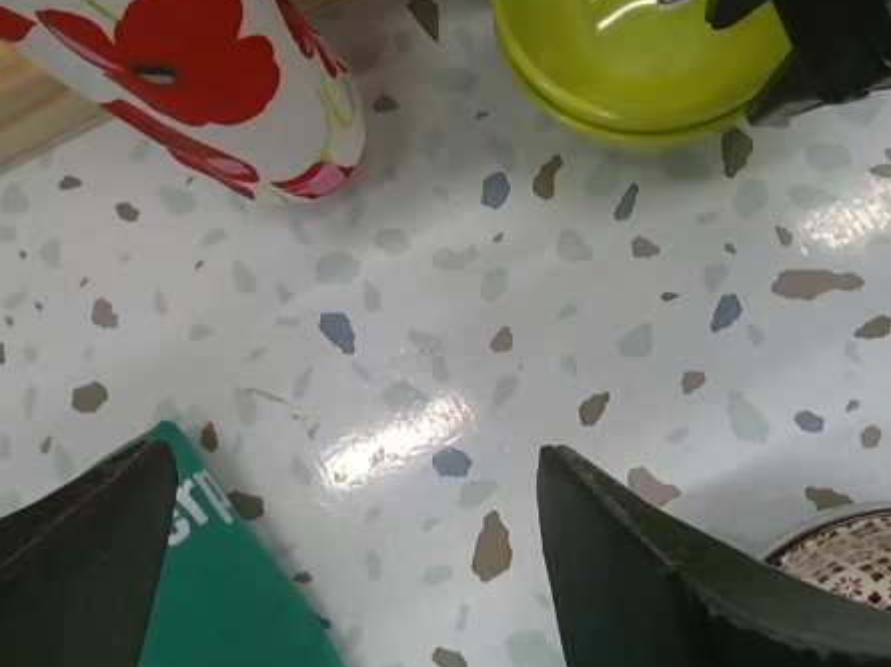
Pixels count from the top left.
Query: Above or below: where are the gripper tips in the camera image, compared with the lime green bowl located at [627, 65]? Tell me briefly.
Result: The gripper tips appear below the lime green bowl located at [627, 65] in the camera image.
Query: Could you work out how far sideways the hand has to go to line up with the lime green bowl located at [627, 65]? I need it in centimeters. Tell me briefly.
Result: 10.0 cm right.
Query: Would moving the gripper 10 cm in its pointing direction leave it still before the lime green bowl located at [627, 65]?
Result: yes
